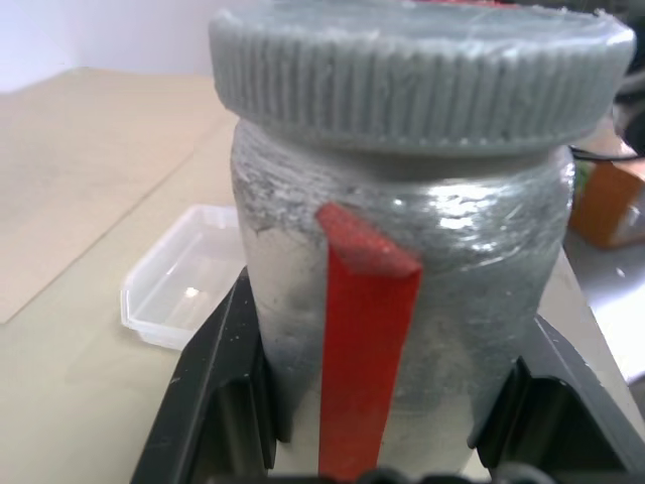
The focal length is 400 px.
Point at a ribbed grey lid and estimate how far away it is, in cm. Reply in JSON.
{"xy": [423, 76], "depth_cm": 4.5}
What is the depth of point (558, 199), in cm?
5.6
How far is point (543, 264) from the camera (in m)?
0.06
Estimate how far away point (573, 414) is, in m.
0.06
